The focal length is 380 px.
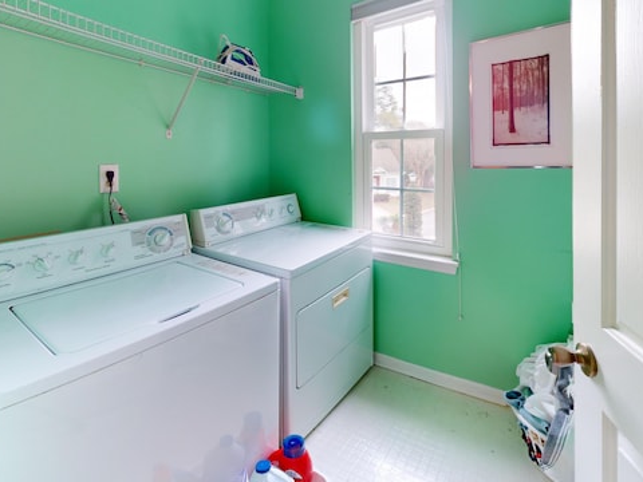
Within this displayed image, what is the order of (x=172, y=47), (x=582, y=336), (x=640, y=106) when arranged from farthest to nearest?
(x=172, y=47) > (x=582, y=336) > (x=640, y=106)

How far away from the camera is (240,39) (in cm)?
238

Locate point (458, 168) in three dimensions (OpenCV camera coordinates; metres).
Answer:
(0.72, -0.38, 2.02)

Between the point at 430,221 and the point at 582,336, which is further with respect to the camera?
the point at 430,221

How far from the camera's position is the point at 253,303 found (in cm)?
140

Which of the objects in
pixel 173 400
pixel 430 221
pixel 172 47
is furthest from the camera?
pixel 430 221

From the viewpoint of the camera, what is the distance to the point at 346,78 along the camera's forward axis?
230 centimetres

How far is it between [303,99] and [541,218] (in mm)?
1563

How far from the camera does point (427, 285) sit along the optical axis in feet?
7.20

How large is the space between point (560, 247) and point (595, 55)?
1321 millimetres

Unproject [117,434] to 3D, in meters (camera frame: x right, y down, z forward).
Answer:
(-0.52, 0.49, 0.98)

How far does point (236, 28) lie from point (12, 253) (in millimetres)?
1775

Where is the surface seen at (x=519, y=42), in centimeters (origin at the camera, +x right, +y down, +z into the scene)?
(91, -91, 175)

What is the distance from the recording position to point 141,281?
1466 millimetres

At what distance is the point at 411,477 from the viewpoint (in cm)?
159

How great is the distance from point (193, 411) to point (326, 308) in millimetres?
798

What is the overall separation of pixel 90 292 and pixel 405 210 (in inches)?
64.8

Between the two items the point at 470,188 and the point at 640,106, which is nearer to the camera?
the point at 640,106

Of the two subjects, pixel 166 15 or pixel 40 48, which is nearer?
pixel 40 48

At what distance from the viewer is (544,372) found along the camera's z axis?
163 centimetres

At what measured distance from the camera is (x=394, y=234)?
2345 millimetres

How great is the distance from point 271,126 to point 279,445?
1954mm

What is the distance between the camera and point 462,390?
2.13 metres
